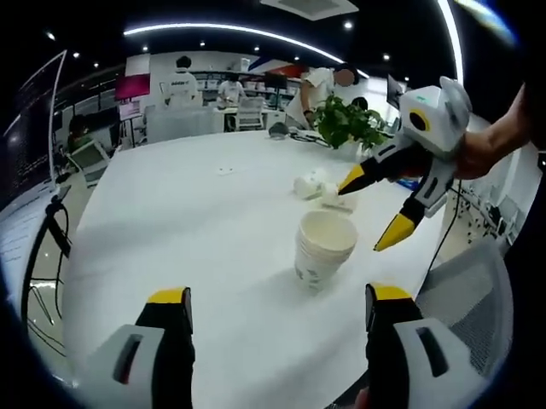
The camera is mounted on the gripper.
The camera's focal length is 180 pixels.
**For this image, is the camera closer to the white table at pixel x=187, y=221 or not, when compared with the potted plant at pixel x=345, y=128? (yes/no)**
yes

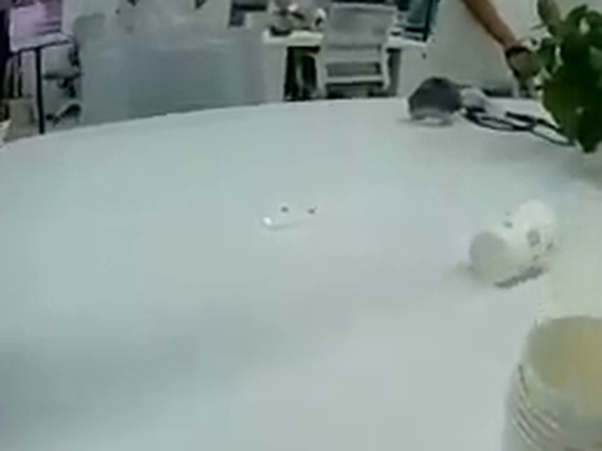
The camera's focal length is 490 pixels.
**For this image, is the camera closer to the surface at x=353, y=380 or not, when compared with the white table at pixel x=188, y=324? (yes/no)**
yes

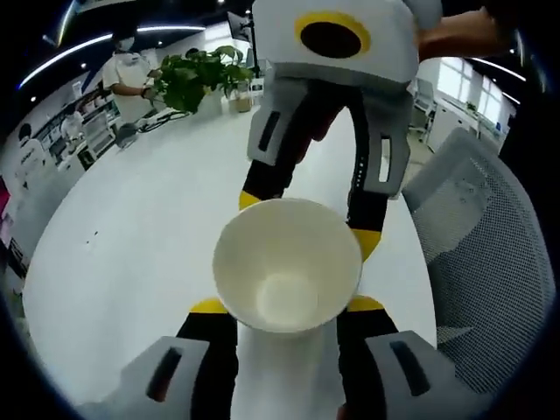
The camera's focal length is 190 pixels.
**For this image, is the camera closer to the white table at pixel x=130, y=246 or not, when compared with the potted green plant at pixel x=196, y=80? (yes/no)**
yes

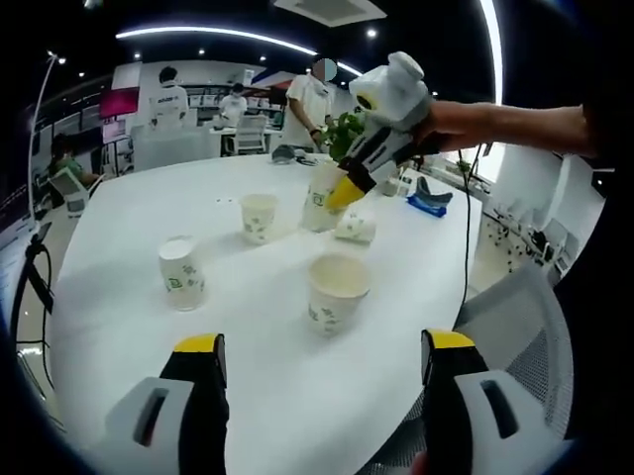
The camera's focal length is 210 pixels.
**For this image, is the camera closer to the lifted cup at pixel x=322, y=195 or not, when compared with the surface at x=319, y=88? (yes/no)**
yes

